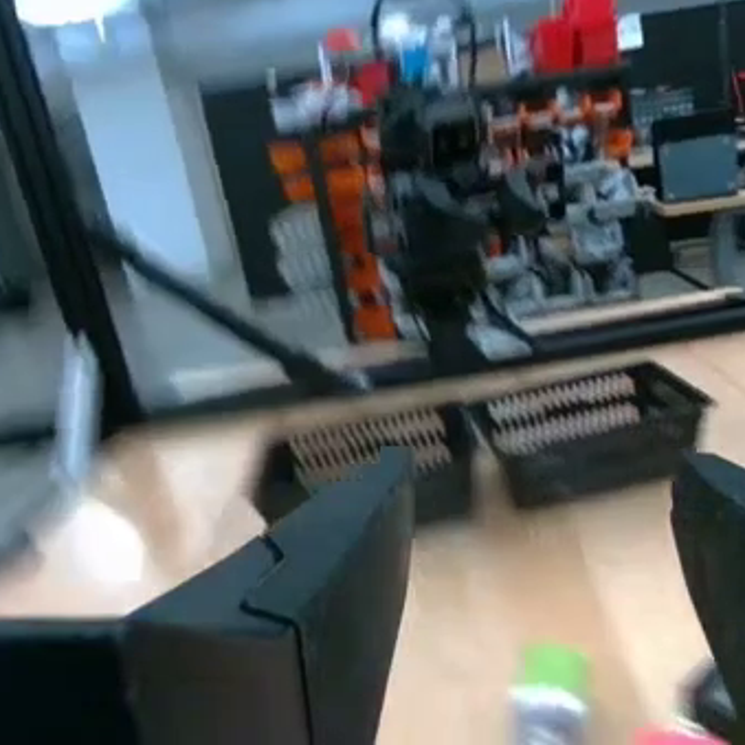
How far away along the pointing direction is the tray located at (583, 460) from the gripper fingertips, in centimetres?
30.7 cm
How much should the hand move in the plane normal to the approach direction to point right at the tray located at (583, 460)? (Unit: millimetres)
Right: 60 mm, down: 169 mm
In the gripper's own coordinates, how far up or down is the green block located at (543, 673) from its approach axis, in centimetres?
Down: 16.9 cm
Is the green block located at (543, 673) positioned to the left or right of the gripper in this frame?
Right
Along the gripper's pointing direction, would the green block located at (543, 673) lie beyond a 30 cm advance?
No
